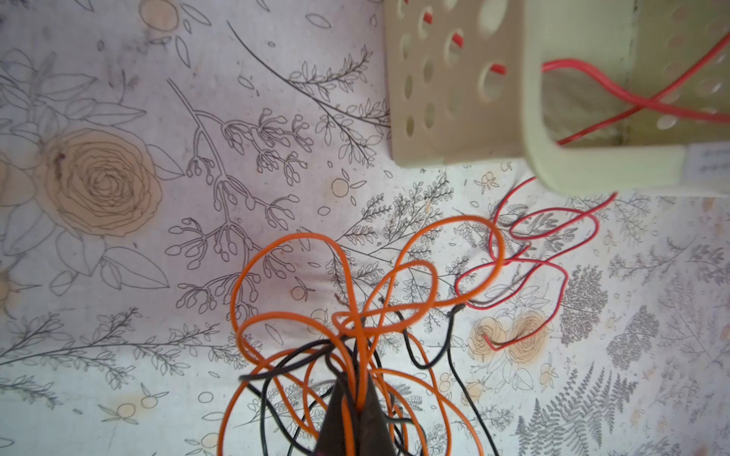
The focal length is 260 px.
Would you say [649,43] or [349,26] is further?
[649,43]

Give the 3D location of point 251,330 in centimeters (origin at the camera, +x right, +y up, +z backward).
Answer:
(-5.1, -4.2, -12.6)

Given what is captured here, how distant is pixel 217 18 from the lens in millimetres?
104

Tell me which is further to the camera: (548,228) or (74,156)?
(548,228)

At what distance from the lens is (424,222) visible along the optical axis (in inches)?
5.84

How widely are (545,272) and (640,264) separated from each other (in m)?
0.12

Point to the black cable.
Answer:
(448, 349)

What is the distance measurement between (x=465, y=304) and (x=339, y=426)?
0.408 ft

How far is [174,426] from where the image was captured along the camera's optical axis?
0.399 feet

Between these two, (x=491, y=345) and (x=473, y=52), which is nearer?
(x=473, y=52)

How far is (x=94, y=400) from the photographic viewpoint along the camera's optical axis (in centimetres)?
11.0

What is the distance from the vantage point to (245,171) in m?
0.12

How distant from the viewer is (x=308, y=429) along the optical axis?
0.12 m

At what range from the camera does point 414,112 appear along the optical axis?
0.10 meters

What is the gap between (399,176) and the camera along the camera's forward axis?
0.457 ft

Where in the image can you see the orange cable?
[308,238]

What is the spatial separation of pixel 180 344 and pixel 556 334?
10.03 inches

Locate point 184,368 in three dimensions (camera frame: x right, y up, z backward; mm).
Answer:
(-79, -57, -119)
